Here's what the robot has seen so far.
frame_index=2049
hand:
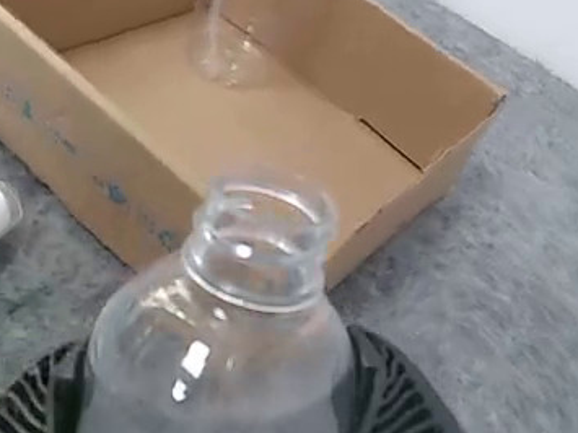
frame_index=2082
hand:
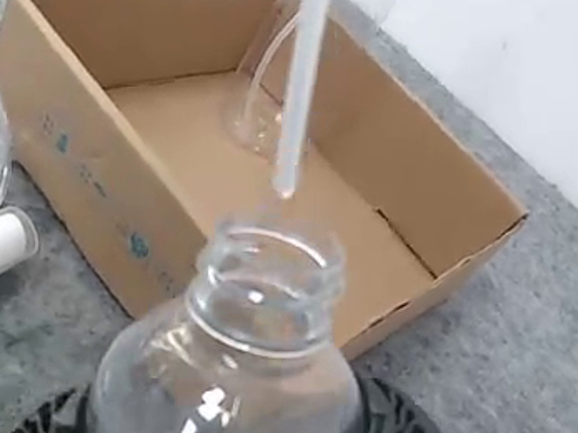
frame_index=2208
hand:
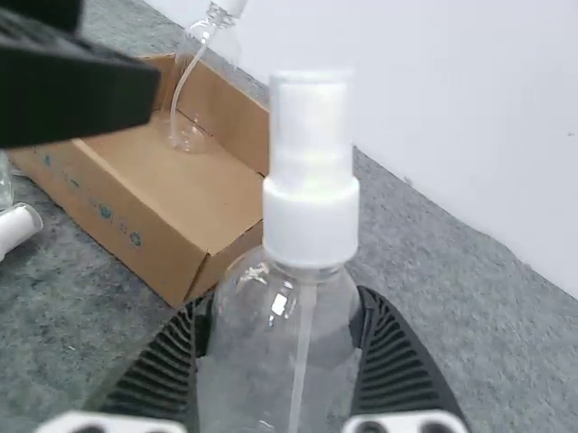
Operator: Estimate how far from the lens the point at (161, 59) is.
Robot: 0.337 metres or so.
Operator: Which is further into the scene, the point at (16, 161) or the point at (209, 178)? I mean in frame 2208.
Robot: The point at (209, 178) is the more distant one.
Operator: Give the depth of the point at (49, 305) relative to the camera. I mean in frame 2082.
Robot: Roughly 0.248 metres from the viewpoint.
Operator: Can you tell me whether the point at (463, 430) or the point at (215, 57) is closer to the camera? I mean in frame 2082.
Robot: That's the point at (463, 430).
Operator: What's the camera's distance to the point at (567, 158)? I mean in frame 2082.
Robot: Somewhere near 0.502 metres.
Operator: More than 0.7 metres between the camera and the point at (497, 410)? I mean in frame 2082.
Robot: Nope.
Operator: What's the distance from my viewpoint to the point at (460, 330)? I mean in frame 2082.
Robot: Roughly 0.360 metres.
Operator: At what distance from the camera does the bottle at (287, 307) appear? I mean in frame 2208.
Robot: The bottle at (287, 307) sits about 0.106 metres away.
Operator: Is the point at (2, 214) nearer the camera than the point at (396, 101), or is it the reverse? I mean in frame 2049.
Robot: The point at (2, 214) is closer to the camera.
